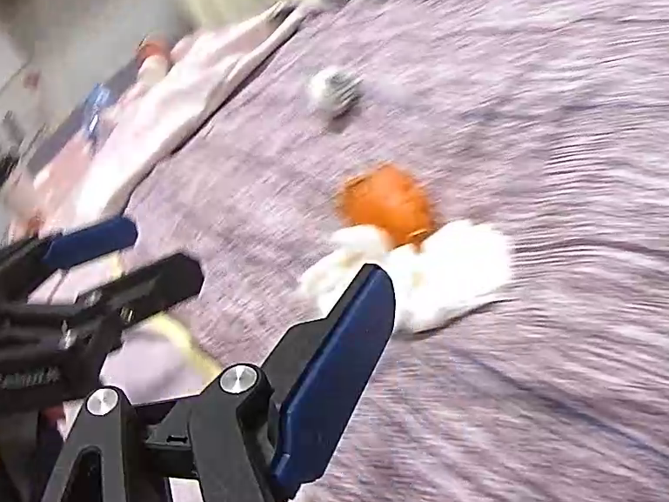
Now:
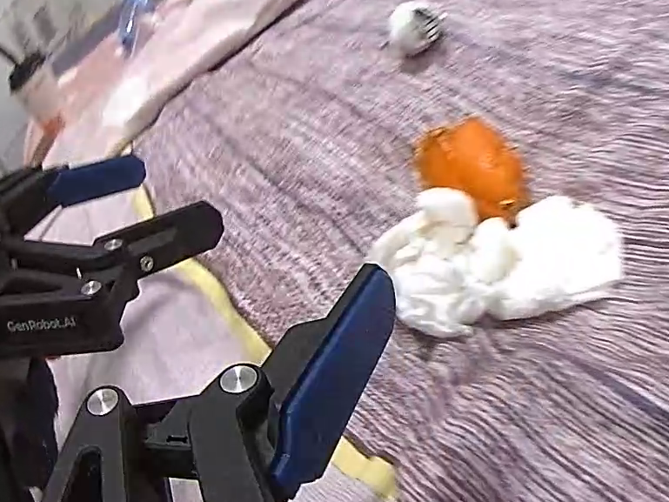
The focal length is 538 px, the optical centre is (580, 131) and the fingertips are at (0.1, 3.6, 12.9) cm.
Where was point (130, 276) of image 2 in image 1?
[111, 328]
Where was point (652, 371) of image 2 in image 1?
[513, 351]
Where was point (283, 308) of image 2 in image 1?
[238, 342]
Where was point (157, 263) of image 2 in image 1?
[136, 314]
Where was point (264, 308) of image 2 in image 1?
[220, 343]
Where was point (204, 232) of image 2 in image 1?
[180, 282]
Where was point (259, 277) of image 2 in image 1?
[215, 321]
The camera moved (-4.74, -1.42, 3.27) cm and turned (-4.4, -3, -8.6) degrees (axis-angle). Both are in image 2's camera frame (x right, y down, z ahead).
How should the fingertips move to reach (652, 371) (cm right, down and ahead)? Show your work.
Match in image 1: (513, 351)
Lens distortion: too large to triangulate
Estimated depth ≈ 15.5 cm
Right of the camera ≈ 2.3 cm
Down from the camera ≈ 7.5 cm
From the fingertips = (right, down, depth) − fingertips = (2.3, 7.5, 15.5) − (0.1, 3.6, 12.9) = (2.2, 3.9, 2.6) cm
If I closed now, would that point be between the fingertips? no
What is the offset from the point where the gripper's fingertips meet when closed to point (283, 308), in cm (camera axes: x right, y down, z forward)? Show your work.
Match in image 1: (238, 342)
Lens distortion: too large to triangulate
Estimated depth ≈ 21.0 cm
Right of the camera ≈ -13.7 cm
Down from the camera ≈ 8.2 cm
From the fingertips = (right, down, depth) − fingertips = (-13.7, 8.2, 21.0) − (0.1, 3.6, 12.9) = (-13.8, 4.6, 8.1) cm
If I closed now, would that point be between the fingertips? no
